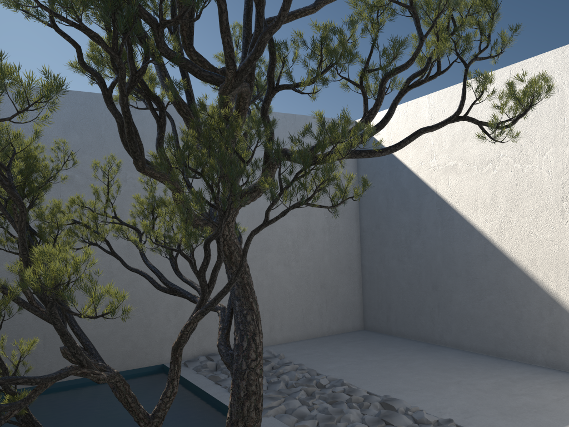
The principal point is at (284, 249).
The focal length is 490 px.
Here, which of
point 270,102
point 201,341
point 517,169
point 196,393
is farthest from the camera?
point 201,341

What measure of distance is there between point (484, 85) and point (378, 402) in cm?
258

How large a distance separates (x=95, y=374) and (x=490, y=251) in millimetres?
4095

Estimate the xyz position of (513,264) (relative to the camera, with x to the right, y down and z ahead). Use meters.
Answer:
(2.14, 0.15, 4.61)

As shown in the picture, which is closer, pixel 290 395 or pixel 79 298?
pixel 290 395

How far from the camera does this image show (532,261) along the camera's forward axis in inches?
175

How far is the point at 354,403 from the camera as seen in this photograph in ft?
12.0

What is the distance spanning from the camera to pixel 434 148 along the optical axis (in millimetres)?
5343

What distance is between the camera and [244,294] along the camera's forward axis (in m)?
2.40

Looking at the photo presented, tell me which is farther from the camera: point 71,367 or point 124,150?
point 124,150

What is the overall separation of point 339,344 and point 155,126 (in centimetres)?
313

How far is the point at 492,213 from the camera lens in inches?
188

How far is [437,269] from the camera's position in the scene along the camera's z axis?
5388mm

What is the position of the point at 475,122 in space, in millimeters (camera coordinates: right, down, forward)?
(725, -479, 1860)

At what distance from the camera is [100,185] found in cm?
482

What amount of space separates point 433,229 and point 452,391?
2073mm

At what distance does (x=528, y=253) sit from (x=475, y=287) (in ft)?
2.19

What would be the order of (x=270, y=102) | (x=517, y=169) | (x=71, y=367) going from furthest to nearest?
(x=517, y=169), (x=270, y=102), (x=71, y=367)

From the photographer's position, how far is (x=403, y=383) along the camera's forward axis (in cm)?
409

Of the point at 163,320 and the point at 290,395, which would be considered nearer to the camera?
the point at 290,395

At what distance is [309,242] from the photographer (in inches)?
239

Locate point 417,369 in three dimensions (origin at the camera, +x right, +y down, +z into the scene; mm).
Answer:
(1214, 1102, 4504)

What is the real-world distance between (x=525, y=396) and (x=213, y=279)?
2891 mm
